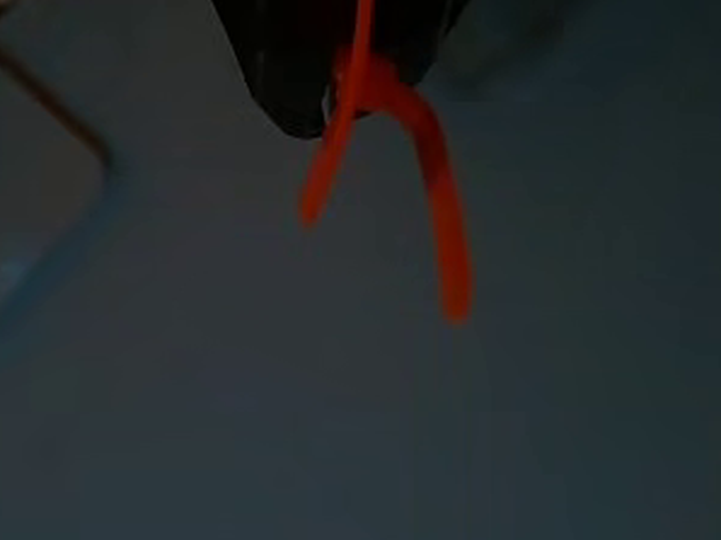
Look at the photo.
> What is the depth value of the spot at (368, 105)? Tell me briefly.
In this image, the depth of the spot at (368, 105) is roughly 3.3 in.
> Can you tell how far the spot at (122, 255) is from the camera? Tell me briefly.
Relative to the camera, the spot at (122, 255) sits at a depth of 5.2 in.
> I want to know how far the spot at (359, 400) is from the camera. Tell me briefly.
From the lens, the spot at (359, 400) is about 5.5 in away.
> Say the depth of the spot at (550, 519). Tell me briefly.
From the viewpoint of this photo, the spot at (550, 519) is 5.8 in away.
